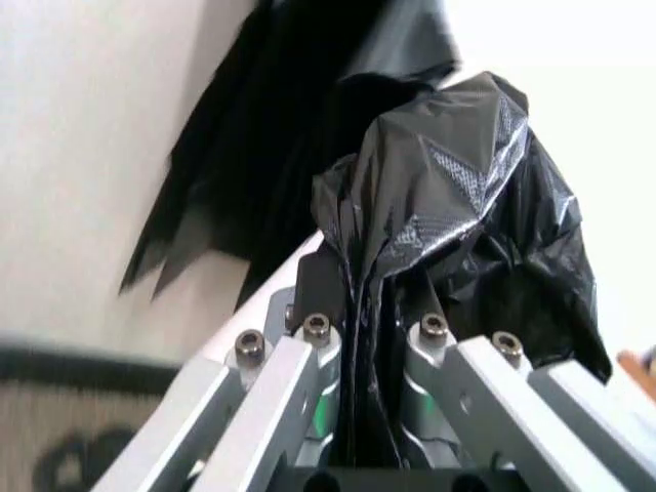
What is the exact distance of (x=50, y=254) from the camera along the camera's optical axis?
328mm

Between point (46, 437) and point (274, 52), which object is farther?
point (46, 437)

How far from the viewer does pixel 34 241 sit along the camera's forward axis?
0.316 metres

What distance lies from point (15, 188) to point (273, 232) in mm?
226

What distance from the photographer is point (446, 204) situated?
0.107 metres

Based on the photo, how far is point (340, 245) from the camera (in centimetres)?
11.3

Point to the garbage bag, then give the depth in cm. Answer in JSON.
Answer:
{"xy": [450, 204], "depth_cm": 10.7}

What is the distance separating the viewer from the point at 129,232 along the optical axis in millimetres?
348

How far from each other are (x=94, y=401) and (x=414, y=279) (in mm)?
478

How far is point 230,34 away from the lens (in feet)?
0.966

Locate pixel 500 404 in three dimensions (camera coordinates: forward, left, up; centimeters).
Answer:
(6.2, -3.3, -2.2)

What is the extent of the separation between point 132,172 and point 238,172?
0.124 m

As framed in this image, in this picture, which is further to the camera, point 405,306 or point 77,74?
point 77,74

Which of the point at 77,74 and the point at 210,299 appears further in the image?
the point at 210,299

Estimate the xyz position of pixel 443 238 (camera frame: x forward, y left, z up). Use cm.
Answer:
(10.4, -3.7, 0.3)

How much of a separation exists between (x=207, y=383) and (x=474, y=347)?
5.9 cm

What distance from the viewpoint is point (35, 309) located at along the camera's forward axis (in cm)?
35.0

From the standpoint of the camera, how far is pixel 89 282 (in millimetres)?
359
